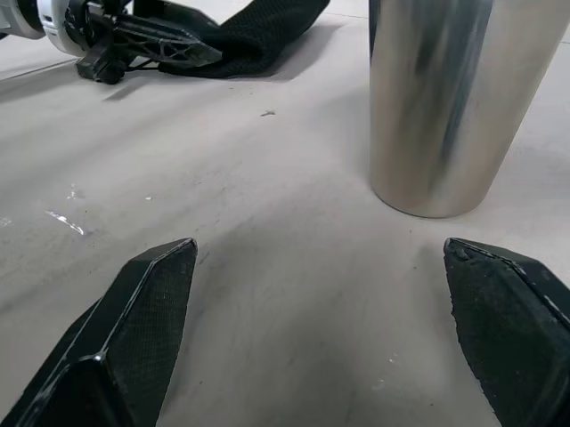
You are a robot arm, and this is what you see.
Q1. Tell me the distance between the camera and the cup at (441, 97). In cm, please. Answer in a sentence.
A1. The camera is 9.7 centimeters from the cup at (441, 97).

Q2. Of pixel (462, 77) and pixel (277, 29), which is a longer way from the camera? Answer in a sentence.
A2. That's pixel (277, 29).

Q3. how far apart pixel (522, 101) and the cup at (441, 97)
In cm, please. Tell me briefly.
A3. Approximately 2.4 centimeters.

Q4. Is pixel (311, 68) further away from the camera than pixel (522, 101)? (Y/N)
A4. Y

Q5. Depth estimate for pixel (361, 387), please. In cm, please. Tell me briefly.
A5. Approximately 8.7 centimeters.

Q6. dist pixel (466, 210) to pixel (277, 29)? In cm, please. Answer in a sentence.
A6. It comes to 17.3 centimeters.

